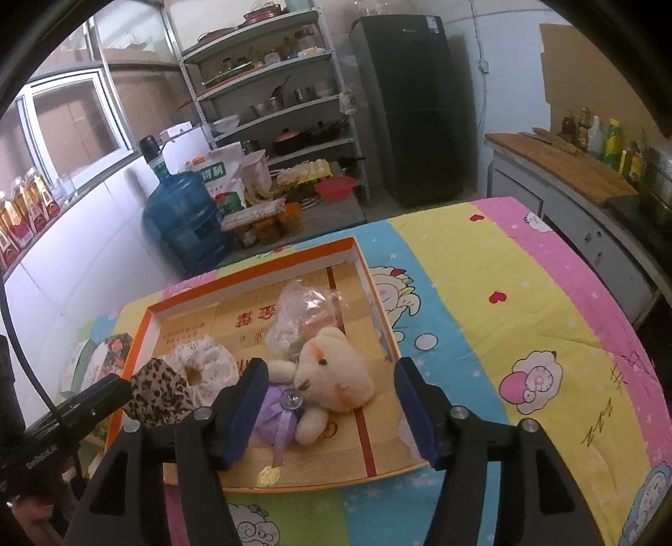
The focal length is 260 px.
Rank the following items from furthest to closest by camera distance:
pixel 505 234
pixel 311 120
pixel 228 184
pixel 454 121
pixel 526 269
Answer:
pixel 311 120 > pixel 454 121 > pixel 228 184 > pixel 505 234 > pixel 526 269

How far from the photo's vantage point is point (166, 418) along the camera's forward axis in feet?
0.531

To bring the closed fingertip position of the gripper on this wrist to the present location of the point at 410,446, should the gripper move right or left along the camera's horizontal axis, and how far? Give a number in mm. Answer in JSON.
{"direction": "right", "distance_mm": 51}

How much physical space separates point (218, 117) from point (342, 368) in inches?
88.12

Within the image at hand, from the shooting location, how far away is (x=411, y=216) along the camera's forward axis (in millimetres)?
338

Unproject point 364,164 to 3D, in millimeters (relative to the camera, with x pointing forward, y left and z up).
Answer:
(1940, -261, 1072)

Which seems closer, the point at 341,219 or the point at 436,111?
the point at 341,219

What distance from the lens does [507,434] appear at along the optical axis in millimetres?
63

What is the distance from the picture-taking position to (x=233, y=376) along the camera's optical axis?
0.656 feet

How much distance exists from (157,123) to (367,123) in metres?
1.536

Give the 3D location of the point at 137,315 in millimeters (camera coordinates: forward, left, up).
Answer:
(360, 347, -38)

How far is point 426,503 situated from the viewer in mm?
118

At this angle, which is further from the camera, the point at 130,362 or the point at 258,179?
the point at 258,179

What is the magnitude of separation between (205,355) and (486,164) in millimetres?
2121

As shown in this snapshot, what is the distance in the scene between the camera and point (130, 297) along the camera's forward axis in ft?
2.179

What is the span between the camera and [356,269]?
0.282 meters

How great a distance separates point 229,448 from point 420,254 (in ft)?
0.879

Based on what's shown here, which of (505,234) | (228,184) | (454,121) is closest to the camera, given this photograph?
(505,234)

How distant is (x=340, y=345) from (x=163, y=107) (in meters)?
1.959

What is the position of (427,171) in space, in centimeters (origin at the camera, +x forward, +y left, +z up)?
(165.1, -69.3, 89.9)

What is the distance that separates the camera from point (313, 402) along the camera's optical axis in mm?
158

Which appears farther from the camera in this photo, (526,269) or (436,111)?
(436,111)

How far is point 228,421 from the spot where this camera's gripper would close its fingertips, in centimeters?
6.8

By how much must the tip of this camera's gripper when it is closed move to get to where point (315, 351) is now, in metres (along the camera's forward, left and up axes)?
(0.037, 0.012, -0.001)

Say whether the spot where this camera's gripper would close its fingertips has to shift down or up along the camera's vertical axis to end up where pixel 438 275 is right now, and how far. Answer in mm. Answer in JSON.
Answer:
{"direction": "up", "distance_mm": 55}

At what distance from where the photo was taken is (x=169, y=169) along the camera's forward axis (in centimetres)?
98.8

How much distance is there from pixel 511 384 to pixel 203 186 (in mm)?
1053
